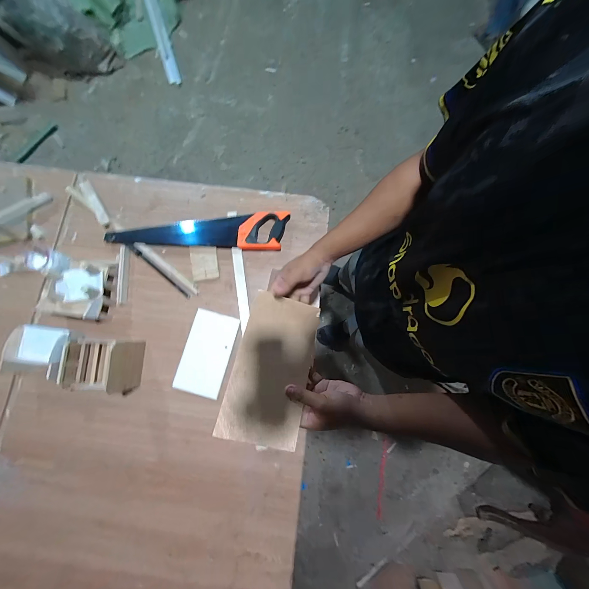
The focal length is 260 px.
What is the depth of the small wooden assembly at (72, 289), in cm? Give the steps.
Edge pixels: (42, 289), (116, 289)
True size ≈ 19.7 cm
Size in pixels = 116 − 42 = 74 px
Distance = focal length × true size ÷ size in pixels = 260 × 19.7 ÷ 74 = 69.2 cm
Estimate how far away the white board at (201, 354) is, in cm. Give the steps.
Edge pixels: (219, 313), (194, 394)
True size ≈ 23.0 cm
Size in pixels = √((219 − 194)² + (394 − 313)²) = 85 px
Distance = focal length × true size ÷ size in pixels = 260 × 23.0 ÷ 85 = 70.4 cm
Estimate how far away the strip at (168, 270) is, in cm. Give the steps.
Edge pixels: (134, 243), (195, 295)
True size ≈ 23.0 cm
Size in pixels = √((195 − 134)² + (295 − 243)²) = 80 px
Distance = focal length × true size ÷ size in pixels = 260 × 23.0 ÷ 80 = 74.8 cm
